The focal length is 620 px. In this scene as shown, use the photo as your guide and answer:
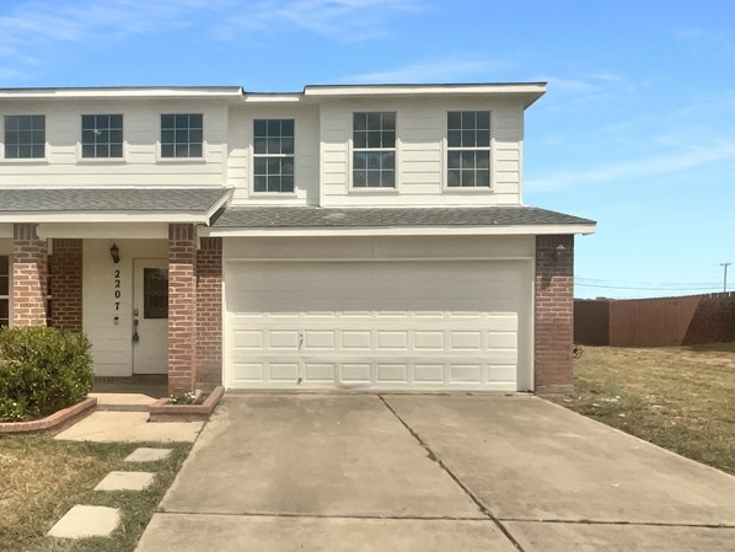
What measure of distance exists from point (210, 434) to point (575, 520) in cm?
440

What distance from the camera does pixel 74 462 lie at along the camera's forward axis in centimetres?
620

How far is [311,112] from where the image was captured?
1331 centimetres

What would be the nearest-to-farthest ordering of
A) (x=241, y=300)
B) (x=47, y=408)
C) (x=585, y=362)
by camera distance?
1. (x=47, y=408)
2. (x=241, y=300)
3. (x=585, y=362)

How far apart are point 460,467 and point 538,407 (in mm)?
4177

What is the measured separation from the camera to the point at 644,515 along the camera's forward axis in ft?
17.9

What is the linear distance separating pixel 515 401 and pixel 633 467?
398 centimetres

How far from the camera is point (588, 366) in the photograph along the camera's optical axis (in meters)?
17.5

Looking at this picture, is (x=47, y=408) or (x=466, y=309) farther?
(x=466, y=309)

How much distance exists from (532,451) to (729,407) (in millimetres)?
5586

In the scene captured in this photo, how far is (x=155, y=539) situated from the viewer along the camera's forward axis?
4296 mm

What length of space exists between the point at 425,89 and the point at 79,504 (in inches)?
420

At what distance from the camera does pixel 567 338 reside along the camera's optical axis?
11.9 meters

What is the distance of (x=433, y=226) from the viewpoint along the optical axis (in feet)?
36.9

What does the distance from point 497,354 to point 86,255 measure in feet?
26.8

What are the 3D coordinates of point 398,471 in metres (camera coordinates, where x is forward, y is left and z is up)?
(6.37, -0.30, -1.99)

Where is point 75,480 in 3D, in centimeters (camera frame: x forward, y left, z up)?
(562, 284, -199)

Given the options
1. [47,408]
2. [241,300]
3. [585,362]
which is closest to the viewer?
[47,408]

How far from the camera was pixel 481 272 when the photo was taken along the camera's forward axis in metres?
11.8

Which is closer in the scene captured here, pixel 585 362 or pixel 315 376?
pixel 315 376

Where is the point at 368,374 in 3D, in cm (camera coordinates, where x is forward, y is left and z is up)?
(1150, 3, -181)

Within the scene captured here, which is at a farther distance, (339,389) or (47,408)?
(339,389)

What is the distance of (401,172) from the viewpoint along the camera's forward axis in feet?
43.8
